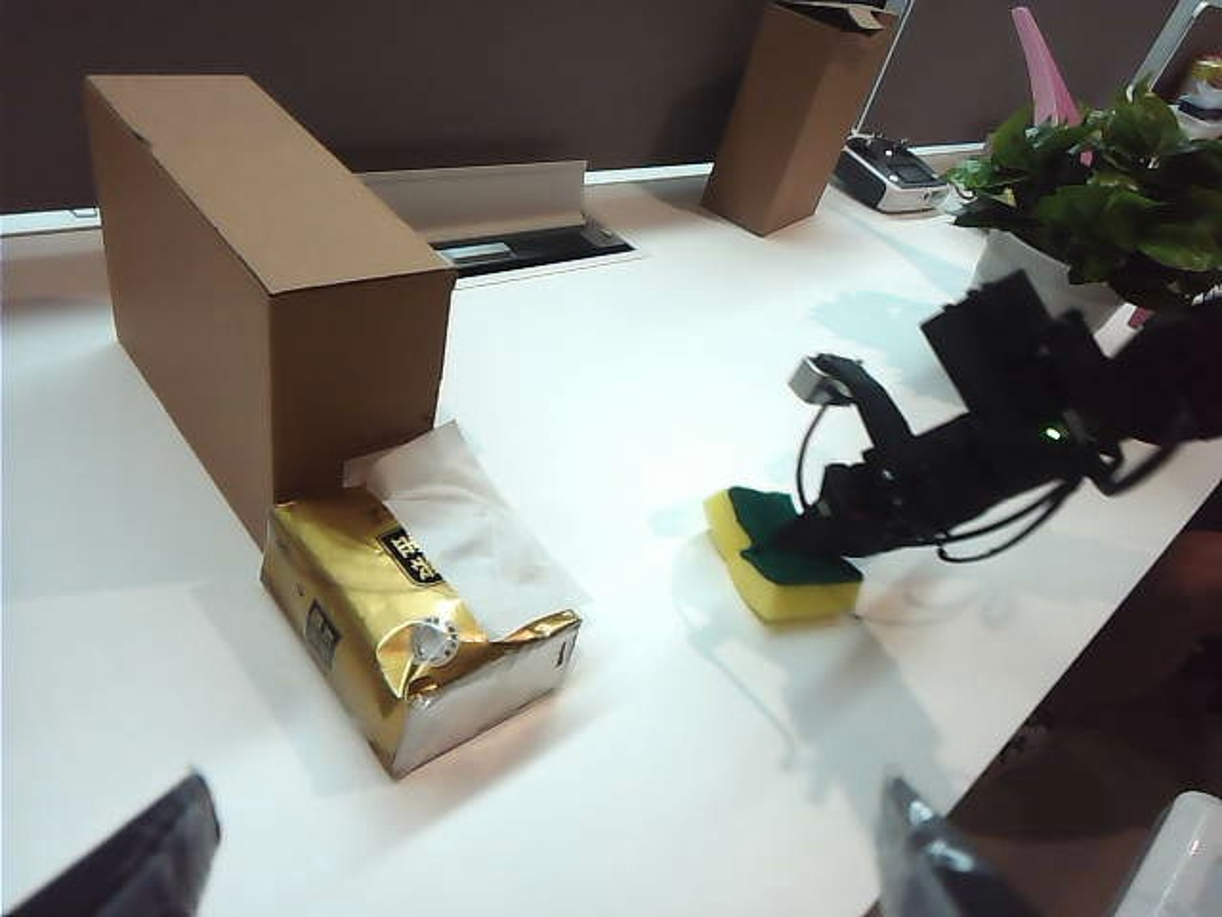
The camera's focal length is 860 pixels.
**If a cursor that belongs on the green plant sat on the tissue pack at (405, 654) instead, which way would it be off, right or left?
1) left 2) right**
1)

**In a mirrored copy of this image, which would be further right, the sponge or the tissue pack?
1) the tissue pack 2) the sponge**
1)

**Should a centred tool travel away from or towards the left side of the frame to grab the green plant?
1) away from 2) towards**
1)

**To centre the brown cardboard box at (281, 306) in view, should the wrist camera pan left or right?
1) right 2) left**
2)

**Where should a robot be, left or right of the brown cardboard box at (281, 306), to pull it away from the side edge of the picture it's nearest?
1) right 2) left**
1)

